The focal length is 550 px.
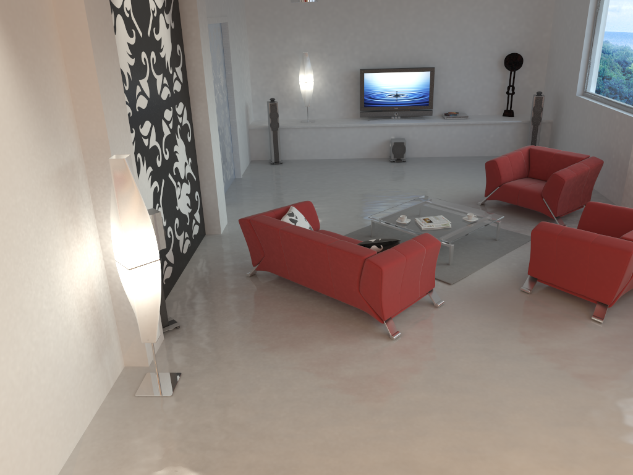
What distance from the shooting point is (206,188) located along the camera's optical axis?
266 inches

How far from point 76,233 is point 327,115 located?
297 inches

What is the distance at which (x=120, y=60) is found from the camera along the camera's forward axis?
14.5 ft

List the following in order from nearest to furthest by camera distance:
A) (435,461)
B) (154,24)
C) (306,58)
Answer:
(435,461) < (154,24) < (306,58)

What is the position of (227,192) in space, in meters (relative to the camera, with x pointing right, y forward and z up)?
(-1.40, 8.62, 0.71)

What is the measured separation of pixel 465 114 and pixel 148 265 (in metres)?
8.02

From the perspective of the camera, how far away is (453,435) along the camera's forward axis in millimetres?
3596

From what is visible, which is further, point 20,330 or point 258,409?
point 258,409

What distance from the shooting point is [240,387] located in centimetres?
413

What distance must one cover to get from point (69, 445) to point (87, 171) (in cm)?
182

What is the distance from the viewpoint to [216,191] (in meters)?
6.77

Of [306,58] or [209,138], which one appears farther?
[306,58]

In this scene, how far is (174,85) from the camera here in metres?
5.79

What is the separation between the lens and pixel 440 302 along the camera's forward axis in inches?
203

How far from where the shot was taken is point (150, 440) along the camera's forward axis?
3640mm

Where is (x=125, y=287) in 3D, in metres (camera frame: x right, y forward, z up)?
(-1.33, 3.82, -0.35)

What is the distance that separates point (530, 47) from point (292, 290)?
7265 mm

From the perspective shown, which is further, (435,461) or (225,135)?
(225,135)

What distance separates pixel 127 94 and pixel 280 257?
6.51ft

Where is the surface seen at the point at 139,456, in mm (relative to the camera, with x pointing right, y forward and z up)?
(-1135, 3512, -1404)

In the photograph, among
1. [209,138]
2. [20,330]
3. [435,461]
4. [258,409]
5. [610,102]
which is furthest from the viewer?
[610,102]

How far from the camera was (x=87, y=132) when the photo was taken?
3690 mm

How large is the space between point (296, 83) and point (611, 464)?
28.1 ft
